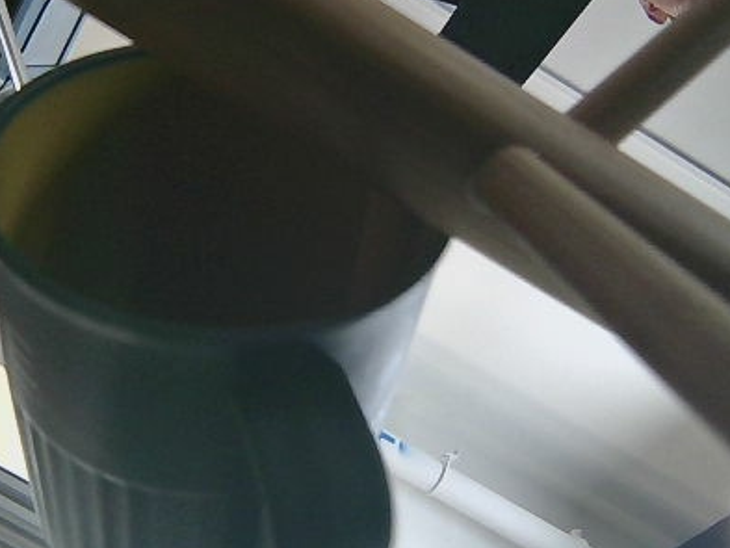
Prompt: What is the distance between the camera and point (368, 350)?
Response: 134 millimetres

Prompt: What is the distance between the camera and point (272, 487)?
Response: 107 millimetres

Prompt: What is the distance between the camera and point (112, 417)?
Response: 130 millimetres

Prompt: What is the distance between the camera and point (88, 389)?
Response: 128 millimetres

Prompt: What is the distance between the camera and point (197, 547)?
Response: 146 millimetres

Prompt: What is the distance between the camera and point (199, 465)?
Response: 134 millimetres

